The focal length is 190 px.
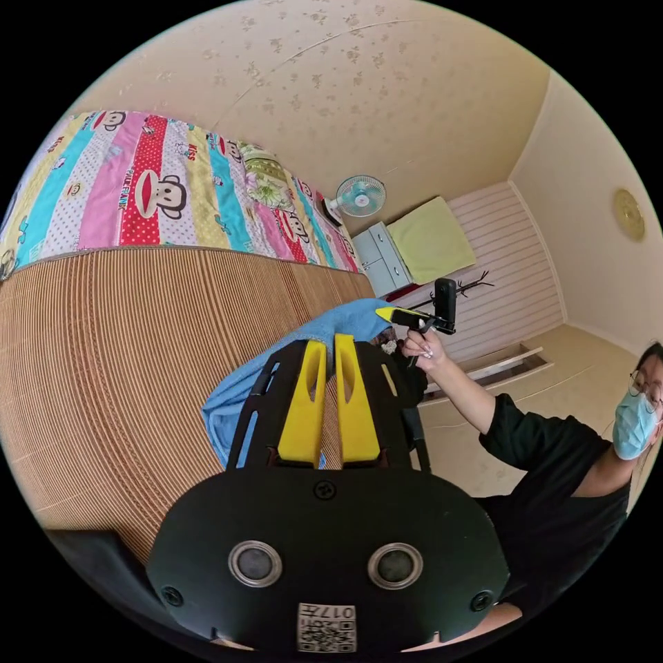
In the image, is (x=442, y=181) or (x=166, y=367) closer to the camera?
(x=166, y=367)

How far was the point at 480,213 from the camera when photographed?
216.6cm

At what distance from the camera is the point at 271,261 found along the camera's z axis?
0.666 meters

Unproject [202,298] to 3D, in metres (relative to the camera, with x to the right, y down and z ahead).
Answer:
(-0.315, -0.094, 0.391)

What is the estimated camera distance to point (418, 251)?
244.4 cm

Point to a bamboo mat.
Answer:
(137, 359)

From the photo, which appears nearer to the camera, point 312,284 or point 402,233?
point 312,284

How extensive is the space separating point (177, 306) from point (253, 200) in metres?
0.647

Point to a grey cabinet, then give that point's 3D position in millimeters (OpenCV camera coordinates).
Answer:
(376, 255), at (585, -1159, 2552)

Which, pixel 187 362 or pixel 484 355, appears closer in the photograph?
pixel 187 362

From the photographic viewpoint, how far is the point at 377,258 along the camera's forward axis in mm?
2555

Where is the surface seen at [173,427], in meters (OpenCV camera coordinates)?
(-0.291, 0.162, 0.254)

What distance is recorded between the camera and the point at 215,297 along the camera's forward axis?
42.4cm

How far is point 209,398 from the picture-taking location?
0.327 meters

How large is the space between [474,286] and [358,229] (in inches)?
75.27

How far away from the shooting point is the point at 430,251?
2.379 m

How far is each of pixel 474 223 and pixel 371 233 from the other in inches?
67.64

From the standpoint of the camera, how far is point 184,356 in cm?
32.0

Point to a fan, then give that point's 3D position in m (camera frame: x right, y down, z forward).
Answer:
(360, 195), at (0.197, -1.090, 1.245)

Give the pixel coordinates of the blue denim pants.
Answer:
[231, 404]

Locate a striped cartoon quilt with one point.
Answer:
(152, 179)

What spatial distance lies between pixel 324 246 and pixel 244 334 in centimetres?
89.1
